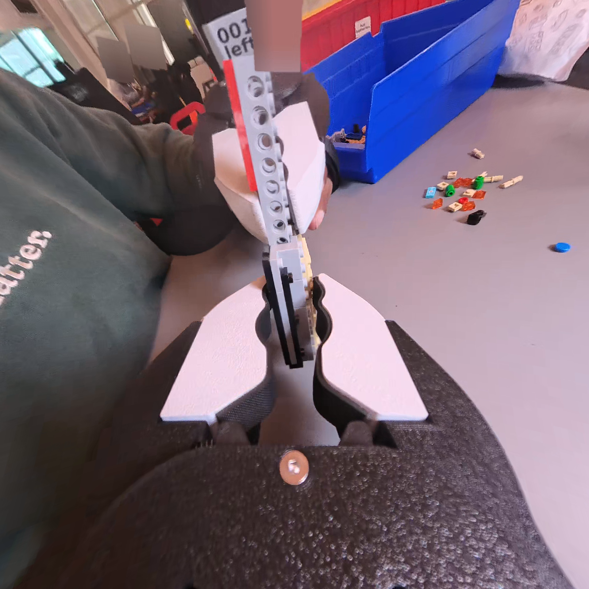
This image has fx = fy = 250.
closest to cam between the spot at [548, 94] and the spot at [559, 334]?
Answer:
the spot at [559, 334]
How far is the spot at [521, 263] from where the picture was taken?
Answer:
0.18m or so.
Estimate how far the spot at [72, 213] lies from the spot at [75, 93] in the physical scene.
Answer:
Around 1.10m, point to point.
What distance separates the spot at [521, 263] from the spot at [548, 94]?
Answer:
Around 0.30m, point to point.
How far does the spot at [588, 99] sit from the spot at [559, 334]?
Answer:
About 0.32m, straight-line.
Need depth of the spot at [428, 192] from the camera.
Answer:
It's about 0.26m away.
